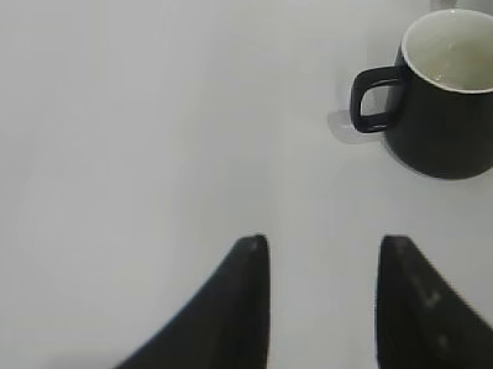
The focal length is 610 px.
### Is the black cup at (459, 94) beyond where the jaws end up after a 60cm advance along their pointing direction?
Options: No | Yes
No

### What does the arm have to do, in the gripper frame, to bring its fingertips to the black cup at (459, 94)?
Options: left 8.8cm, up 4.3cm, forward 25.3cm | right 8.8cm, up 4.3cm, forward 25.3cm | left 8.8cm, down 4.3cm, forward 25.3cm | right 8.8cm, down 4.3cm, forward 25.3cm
right 8.8cm, down 4.3cm, forward 25.3cm

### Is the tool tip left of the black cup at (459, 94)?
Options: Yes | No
Yes

